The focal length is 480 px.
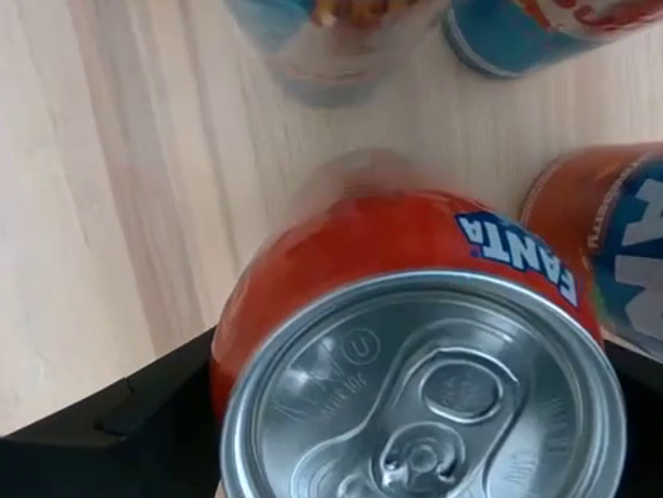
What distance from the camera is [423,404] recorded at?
2.79 inches

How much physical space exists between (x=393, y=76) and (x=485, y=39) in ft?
0.133

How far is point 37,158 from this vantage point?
229 mm

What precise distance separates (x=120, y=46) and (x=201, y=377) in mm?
196

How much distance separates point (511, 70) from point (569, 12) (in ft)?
0.187

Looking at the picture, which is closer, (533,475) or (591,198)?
(533,475)

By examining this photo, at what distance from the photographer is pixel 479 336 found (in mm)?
69

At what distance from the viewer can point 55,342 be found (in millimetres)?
245

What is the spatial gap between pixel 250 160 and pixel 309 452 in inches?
7.08

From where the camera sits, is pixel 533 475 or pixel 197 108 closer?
pixel 533 475

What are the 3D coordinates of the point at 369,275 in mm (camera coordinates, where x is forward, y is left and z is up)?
(67, -5, -4)

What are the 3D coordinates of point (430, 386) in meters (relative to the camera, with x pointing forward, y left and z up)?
(0.070, -0.015, -0.020)

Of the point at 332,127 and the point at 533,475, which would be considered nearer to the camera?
the point at 533,475

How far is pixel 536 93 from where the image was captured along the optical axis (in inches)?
7.45

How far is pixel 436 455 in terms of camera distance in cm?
7.2

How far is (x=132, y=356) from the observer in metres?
0.248

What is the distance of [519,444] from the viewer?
0.237 ft

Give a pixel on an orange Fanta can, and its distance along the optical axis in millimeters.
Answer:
[371,266], 68 millimeters
